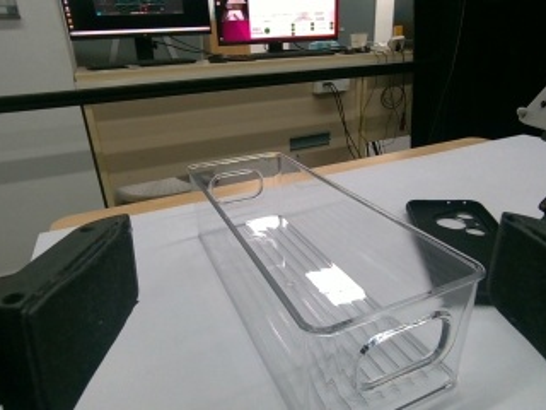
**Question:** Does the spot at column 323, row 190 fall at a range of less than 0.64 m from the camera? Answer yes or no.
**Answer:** Yes.

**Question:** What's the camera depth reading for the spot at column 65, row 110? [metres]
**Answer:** 1.250

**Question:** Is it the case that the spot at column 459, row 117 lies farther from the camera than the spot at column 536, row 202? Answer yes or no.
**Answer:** Yes.

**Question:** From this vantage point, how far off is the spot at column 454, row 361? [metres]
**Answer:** 0.195

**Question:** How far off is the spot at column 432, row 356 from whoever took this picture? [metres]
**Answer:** 0.188

